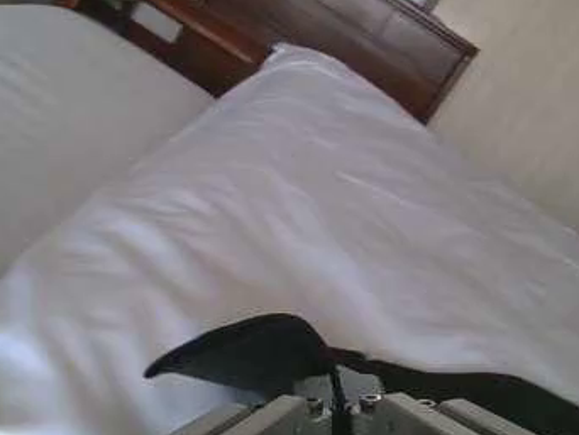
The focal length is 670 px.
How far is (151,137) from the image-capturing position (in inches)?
40.10

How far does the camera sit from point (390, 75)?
9.588 ft

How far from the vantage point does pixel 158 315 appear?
0.972ft

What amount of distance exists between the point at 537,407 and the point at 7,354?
12.68 inches

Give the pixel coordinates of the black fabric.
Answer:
[239,354]

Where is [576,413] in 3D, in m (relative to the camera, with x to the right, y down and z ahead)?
(0.190, 0.130, 0.435)

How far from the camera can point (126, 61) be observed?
130.0cm

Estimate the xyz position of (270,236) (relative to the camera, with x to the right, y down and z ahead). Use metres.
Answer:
(-0.013, 0.013, 0.455)

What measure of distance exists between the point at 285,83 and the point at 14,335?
0.869 m

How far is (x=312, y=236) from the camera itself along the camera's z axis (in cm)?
49.2

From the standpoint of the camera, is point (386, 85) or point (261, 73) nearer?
point (261, 73)

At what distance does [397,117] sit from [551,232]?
0.355 meters

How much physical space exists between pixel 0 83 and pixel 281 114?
0.367 meters

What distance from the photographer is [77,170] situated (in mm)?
785

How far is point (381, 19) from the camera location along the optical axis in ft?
9.383

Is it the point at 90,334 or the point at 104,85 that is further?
the point at 104,85

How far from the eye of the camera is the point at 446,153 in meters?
1.258

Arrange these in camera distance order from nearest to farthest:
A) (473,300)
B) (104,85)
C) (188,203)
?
1. (188,203)
2. (473,300)
3. (104,85)
